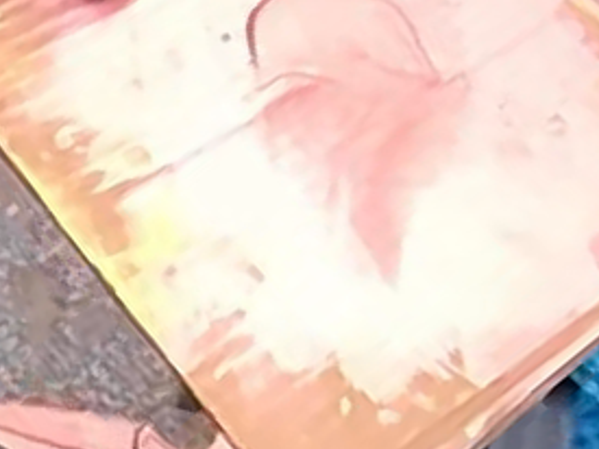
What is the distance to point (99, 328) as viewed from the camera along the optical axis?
1299mm

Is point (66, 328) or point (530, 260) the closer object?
point (530, 260)

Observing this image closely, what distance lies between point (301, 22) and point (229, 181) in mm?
61

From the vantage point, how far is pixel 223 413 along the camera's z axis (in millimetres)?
317

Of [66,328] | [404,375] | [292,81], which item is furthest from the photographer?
[66,328]

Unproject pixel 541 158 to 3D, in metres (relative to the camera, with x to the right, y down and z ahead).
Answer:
(0.066, -0.018, 0.377)

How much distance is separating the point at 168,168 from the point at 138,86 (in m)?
0.025

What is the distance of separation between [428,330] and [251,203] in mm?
55

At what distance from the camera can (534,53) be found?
1.300 ft

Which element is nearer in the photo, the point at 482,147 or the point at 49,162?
the point at 49,162

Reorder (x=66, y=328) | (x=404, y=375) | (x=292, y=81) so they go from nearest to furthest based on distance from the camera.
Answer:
1. (x=404, y=375)
2. (x=292, y=81)
3. (x=66, y=328)

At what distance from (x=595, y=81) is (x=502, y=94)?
2.9 centimetres

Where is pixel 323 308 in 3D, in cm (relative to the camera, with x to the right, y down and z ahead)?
(0.6, 2.1, 33.8)

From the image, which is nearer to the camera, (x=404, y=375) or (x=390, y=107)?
(x=404, y=375)

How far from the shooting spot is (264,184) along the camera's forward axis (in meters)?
0.354

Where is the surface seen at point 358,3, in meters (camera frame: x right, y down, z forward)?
(0.017, -0.064, 0.392)

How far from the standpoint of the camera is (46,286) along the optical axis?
52.50 inches

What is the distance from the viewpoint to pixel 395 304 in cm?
34.4

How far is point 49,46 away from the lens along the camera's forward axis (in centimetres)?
36.1

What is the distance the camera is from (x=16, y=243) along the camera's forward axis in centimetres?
136.8

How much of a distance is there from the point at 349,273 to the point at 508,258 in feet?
0.142

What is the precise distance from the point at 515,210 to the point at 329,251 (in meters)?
0.053

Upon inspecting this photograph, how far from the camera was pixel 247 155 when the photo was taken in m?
0.357
